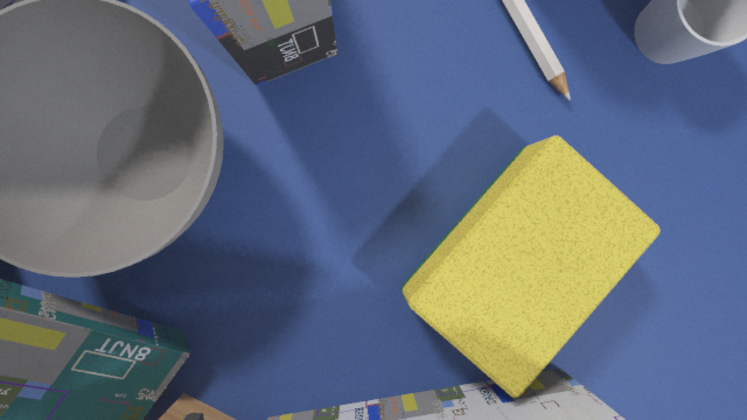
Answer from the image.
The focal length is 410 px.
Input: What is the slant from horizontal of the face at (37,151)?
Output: ~55 degrees.
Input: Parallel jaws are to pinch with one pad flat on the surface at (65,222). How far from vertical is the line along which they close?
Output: ~56 degrees.
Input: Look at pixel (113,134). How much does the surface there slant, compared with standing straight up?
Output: ~90 degrees.
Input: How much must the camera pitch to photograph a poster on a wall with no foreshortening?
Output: ~88 degrees.
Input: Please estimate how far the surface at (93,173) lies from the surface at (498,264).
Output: ~22 cm.
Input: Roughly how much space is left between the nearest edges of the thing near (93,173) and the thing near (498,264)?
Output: ~10 cm.
